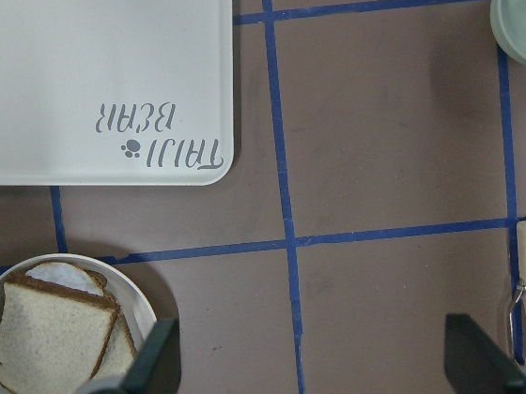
Operator: In which direction and by how much should the end effector translate sideways to align with the plate at (140,316) in m? Just the number. Use signs: + is right.
Robot: -0.162
Operator: What's the forward offset of the plate at (140,316) from the fingertips along the tool axis in m? Just the number.
Robot: 0.302
